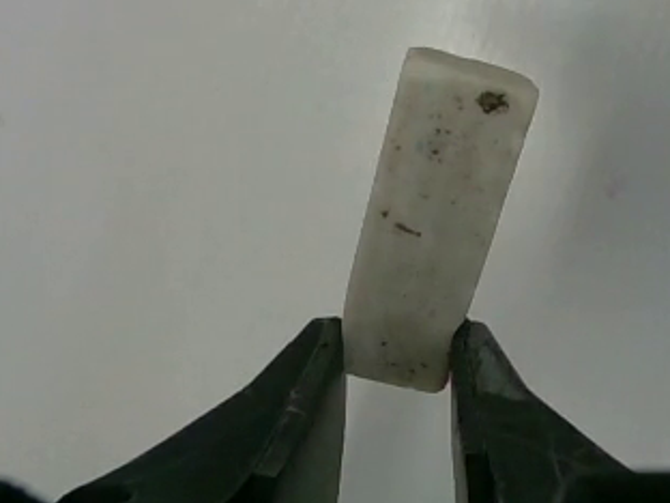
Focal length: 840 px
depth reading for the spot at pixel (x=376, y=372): 14.1 cm
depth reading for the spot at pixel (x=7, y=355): 36.2 cm
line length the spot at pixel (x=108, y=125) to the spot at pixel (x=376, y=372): 24.5 cm
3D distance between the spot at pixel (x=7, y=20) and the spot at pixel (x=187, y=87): 8.0 cm
